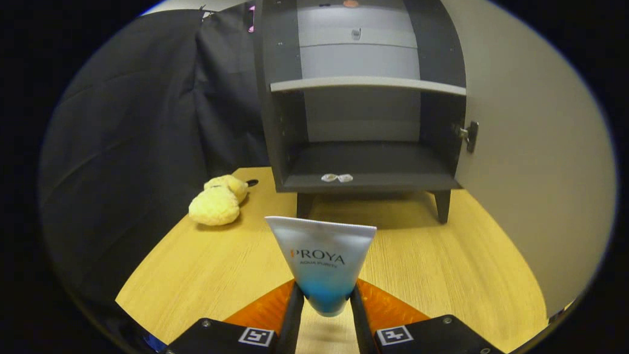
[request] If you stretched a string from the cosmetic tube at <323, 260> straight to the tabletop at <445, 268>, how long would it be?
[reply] 31.0 cm
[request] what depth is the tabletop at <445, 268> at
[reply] 25.7 cm
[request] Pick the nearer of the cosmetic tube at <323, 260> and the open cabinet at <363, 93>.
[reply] the cosmetic tube
